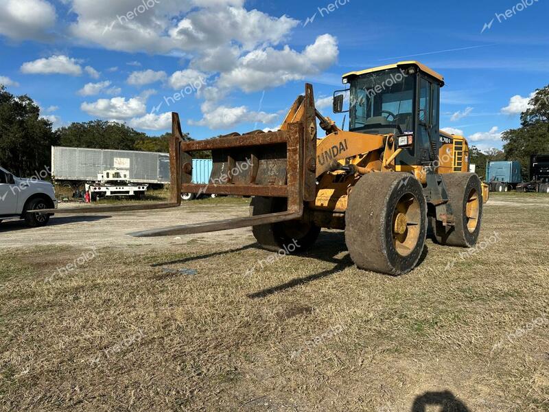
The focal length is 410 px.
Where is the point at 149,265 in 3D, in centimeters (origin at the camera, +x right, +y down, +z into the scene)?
(-184, 88, 602)

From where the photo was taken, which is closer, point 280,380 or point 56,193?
point 280,380

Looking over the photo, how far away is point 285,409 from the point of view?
242 cm

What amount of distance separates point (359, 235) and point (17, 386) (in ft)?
11.8

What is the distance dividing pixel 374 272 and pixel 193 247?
12.0 ft

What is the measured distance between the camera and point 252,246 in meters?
7.69

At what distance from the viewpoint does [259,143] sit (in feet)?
15.3

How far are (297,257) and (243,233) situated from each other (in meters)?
3.09

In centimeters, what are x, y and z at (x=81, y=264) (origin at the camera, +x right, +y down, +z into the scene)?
(-291, 89, 614)

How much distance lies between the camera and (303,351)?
314 cm

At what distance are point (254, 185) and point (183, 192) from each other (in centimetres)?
136

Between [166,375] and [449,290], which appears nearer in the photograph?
[166,375]

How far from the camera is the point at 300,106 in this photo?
4.79 metres

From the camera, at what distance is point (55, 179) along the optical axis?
27.0 meters

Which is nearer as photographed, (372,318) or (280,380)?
(280,380)

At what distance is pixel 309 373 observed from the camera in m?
2.83

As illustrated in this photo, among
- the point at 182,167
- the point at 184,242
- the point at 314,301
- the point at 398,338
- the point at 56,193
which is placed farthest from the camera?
the point at 56,193

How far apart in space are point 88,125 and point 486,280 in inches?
2623

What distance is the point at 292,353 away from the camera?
10.2 feet

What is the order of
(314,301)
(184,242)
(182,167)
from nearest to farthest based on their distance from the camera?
(314,301) → (182,167) → (184,242)

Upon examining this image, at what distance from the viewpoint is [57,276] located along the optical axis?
541 cm

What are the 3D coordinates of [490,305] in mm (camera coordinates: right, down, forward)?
(2212, 1023, 4172)

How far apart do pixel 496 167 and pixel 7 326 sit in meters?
46.1
